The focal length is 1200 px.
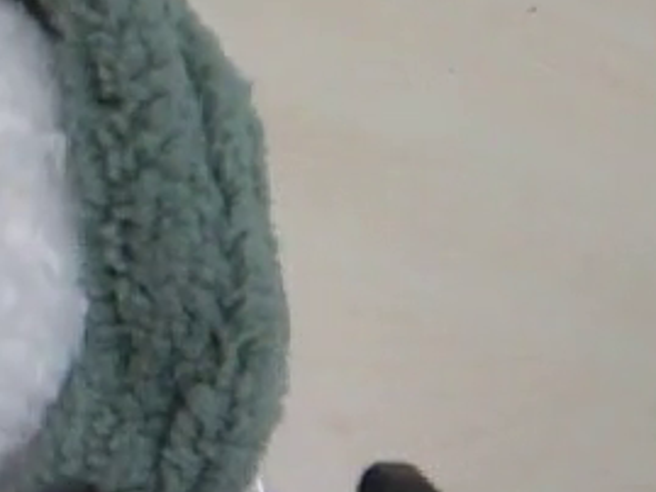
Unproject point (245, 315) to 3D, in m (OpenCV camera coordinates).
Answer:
(-0.011, 0.009, 0.162)

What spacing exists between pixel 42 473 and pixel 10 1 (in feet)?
0.224

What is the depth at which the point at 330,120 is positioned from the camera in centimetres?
41.4

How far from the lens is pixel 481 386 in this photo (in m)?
0.424

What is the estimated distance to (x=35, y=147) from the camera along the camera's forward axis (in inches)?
6.50

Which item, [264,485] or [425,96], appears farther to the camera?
[425,96]

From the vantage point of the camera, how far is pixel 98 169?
0.164 meters

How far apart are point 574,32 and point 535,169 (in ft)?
0.191

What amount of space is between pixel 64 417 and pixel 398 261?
10.16 inches

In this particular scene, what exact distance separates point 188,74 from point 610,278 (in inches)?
12.52

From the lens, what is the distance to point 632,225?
0.468 m

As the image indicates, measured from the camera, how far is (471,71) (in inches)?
17.52

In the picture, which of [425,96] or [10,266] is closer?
[10,266]

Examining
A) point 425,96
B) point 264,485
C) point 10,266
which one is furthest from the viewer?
point 425,96

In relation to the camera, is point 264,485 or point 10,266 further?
point 264,485

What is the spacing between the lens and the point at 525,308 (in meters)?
0.439

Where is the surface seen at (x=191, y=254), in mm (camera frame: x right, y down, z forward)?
(-18, 1, 162)

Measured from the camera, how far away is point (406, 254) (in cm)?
41.9

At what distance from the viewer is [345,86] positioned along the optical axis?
0.419 meters

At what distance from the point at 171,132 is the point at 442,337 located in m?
0.269

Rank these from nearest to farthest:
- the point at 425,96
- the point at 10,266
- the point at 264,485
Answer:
1. the point at 10,266
2. the point at 264,485
3. the point at 425,96

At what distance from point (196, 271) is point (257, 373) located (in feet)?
0.053

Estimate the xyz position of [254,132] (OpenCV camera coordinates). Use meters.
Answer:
(-0.010, -0.016, 0.170)
